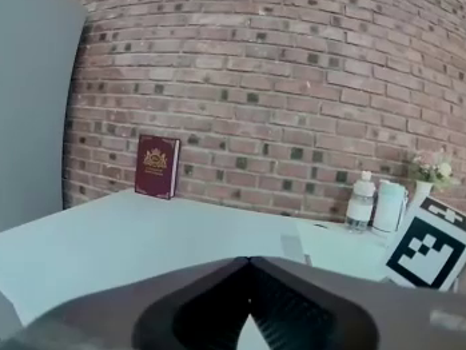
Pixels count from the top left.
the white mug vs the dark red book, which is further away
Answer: the dark red book
